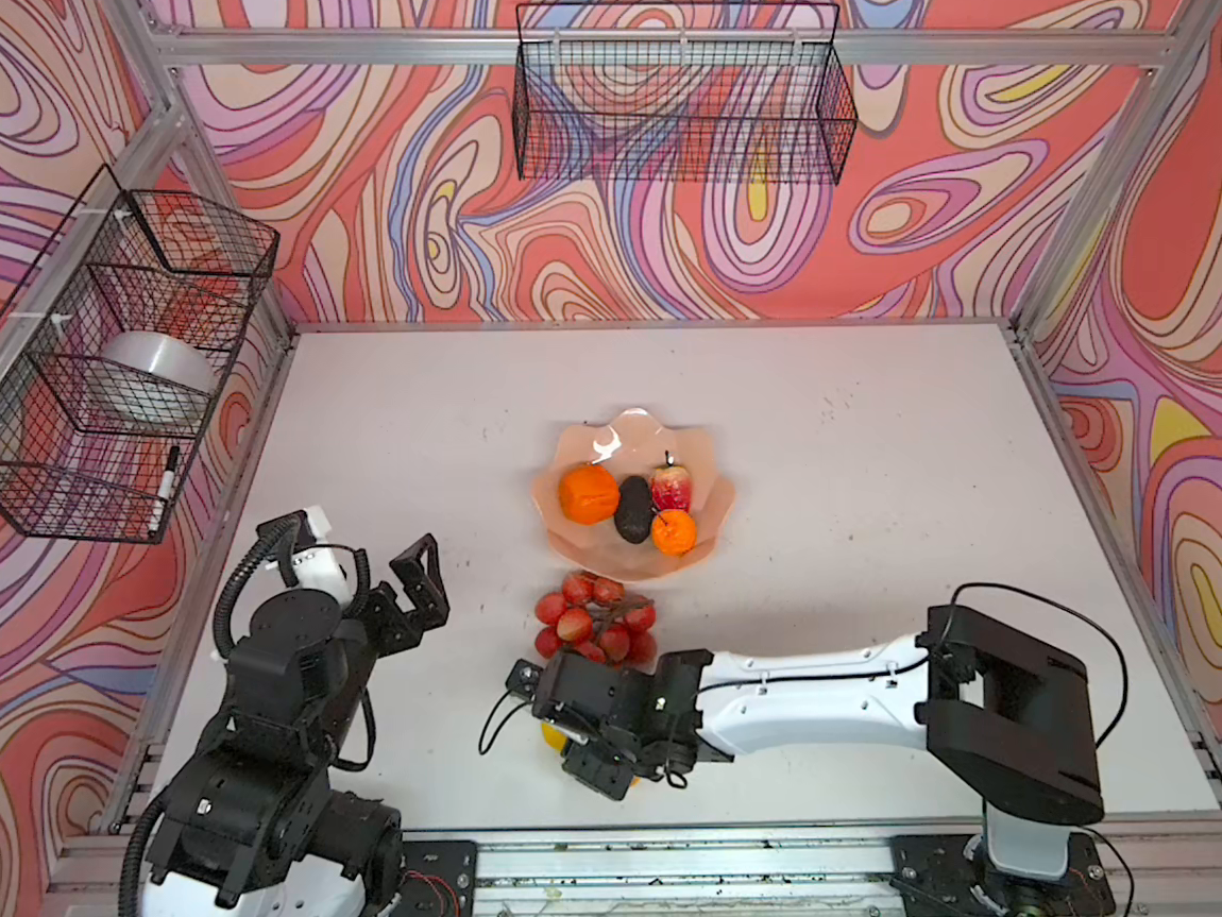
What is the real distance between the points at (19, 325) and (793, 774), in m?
0.868
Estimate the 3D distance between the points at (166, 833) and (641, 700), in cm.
33.9
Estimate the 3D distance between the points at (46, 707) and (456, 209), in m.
0.752
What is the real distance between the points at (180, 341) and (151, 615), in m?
0.390
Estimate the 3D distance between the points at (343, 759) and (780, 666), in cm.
33.4
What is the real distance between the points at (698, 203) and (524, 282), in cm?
29.6
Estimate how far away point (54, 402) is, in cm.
72.6
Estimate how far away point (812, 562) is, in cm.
97.4
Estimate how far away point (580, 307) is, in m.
1.260
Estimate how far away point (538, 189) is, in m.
1.104
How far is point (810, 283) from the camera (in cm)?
122.9
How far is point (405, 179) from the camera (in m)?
1.081
